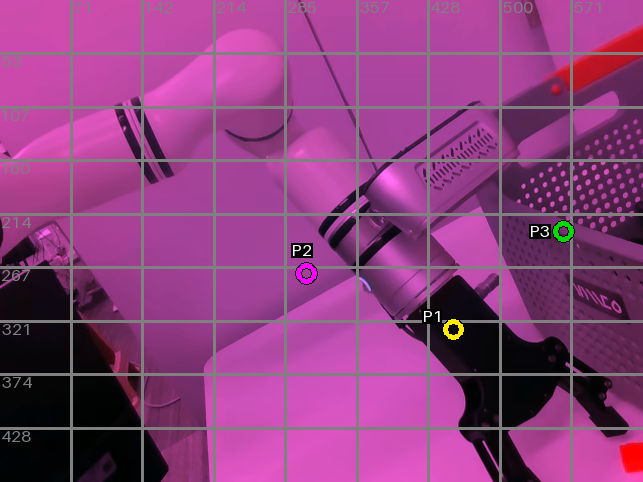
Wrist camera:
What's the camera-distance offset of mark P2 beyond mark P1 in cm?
45.2
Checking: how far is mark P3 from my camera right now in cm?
36.9
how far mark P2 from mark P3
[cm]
50.5
